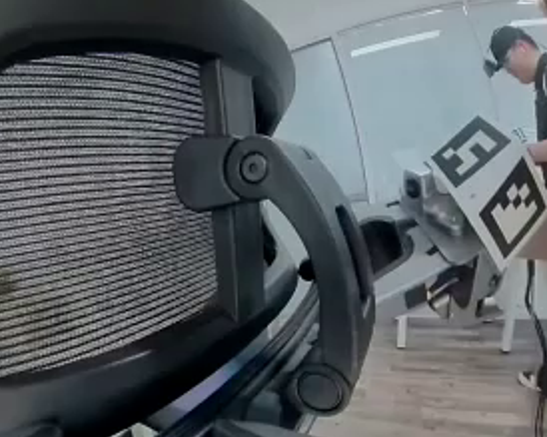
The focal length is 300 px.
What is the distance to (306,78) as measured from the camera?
259.2 centimetres

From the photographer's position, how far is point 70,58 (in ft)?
0.28

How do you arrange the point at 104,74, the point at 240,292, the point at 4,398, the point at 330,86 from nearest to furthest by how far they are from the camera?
the point at 4,398 < the point at 104,74 < the point at 240,292 < the point at 330,86

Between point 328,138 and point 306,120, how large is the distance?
22.9cm

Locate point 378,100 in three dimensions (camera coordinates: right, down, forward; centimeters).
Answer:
(85.0, -90.6, 251.5)

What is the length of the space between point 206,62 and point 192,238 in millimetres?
74

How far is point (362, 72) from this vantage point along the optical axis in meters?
2.50

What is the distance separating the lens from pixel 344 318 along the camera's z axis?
0.12m

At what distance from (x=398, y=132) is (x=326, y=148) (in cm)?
57.0

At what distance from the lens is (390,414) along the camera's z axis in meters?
1.52

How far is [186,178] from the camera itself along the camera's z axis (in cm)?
11.8

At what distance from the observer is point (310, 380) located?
0.405ft

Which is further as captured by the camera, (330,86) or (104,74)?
(330,86)

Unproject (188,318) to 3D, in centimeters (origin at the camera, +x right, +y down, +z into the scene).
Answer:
(-3.2, 4.0, 11.3)

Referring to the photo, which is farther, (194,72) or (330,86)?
(330,86)

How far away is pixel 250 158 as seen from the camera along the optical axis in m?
0.12

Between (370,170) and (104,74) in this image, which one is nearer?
(104,74)

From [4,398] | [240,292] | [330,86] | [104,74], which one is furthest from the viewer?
[330,86]

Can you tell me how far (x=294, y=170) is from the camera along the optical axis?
12.6 cm

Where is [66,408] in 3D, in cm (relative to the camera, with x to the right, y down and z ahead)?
(-5.9, 6.0, 6.6)

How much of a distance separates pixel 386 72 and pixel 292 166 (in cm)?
274.6

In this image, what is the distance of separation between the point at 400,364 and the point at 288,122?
197.3 centimetres
